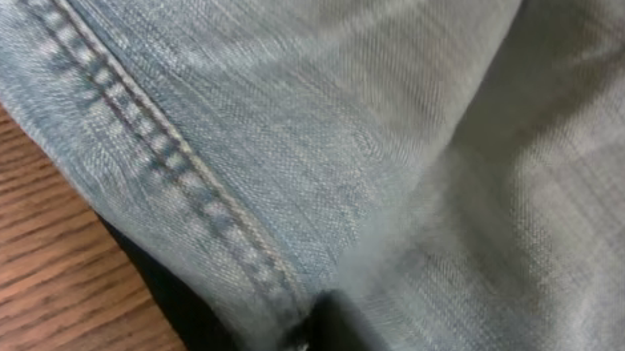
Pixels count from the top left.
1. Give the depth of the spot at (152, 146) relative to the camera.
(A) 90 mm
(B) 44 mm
(A)
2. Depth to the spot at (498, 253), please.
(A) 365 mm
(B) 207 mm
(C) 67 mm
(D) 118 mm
(D)
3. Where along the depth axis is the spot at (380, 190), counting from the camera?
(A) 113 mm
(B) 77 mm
(A)
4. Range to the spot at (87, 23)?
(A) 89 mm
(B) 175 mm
(A)
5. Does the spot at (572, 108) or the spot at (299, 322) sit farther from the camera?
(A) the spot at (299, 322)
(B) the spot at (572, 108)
(B)
